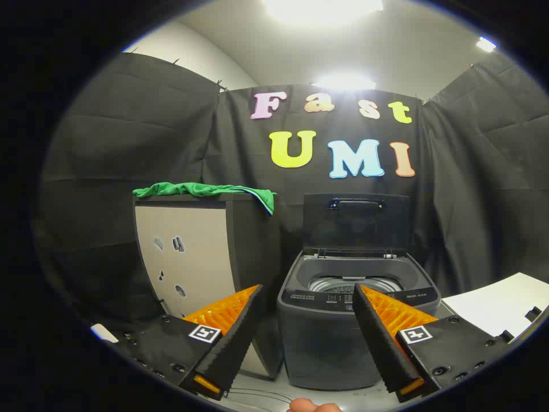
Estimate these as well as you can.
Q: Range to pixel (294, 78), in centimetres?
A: Around 217 centimetres.
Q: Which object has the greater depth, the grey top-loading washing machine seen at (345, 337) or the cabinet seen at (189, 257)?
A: the cabinet
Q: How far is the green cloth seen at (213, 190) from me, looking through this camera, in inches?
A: Estimated at 14 inches.
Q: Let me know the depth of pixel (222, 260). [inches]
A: Close to 15 inches.
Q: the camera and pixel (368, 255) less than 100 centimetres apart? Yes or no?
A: yes
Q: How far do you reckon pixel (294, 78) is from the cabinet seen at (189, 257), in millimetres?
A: It comes to 2931 millimetres.
